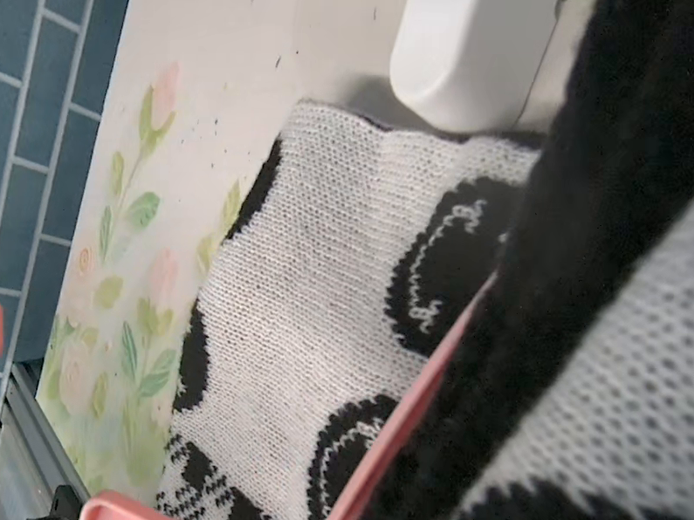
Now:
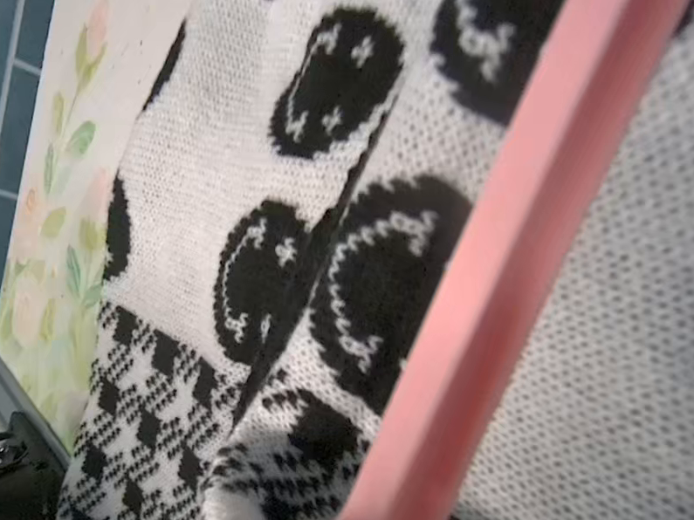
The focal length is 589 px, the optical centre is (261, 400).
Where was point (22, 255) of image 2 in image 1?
[72, 315]
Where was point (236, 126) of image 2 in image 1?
[341, 281]
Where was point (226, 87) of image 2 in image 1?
[328, 228]
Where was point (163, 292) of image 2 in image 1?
[244, 445]
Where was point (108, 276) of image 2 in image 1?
[179, 406]
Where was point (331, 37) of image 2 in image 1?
[473, 213]
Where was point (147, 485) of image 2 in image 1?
out of view
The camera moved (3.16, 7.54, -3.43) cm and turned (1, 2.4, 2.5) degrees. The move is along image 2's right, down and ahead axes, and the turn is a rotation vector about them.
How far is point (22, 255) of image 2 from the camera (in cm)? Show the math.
In image 1: (72, 315)
Lens distortion: small, but non-square pixels can throw off triangulation
Depth ~ 57.0 cm
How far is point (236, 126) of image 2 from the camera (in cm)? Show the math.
In image 1: (341, 281)
Lens distortion: small, but non-square pixels can throw off triangulation
Depth ~ 26.6 cm
